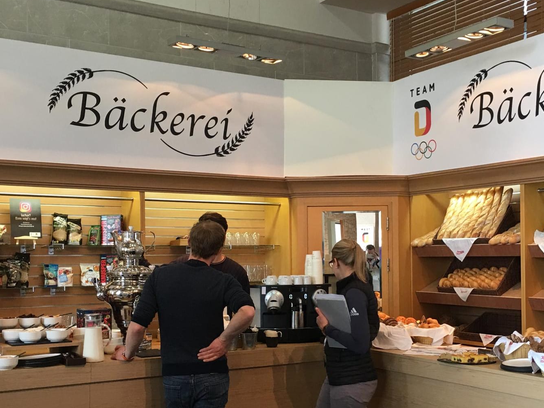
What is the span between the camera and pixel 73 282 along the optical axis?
244 inches

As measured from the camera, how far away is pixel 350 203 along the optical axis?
679 centimetres

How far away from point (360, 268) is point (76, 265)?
9.71 ft

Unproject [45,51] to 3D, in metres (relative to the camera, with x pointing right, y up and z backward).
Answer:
(-1.78, 1.21, -5.82)

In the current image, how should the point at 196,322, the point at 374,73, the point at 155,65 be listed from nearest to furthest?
the point at 196,322, the point at 155,65, the point at 374,73

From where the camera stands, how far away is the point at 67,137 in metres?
5.90

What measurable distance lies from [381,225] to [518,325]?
60.1 inches

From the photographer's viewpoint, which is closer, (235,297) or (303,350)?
(235,297)

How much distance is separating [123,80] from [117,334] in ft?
8.18

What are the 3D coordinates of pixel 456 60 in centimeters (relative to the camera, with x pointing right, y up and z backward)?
(181, 141, -696)

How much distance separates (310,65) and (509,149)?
10.8 ft

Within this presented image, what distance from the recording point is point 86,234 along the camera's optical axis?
20.7ft

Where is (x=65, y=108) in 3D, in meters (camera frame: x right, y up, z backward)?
(-1.65, 0.76, -5.89)

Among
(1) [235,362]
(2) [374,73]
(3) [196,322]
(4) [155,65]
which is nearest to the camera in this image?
(3) [196,322]

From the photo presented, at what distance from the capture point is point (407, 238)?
6.76m

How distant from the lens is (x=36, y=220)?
5.97m

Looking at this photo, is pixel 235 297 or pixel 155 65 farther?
pixel 155 65

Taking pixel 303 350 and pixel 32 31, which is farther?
pixel 32 31

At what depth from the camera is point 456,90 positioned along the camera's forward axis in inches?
244

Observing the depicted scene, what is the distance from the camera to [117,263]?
4.50 m

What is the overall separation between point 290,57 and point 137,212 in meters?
2.96

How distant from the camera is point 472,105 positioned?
603 cm

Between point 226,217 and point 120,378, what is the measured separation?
9.81ft
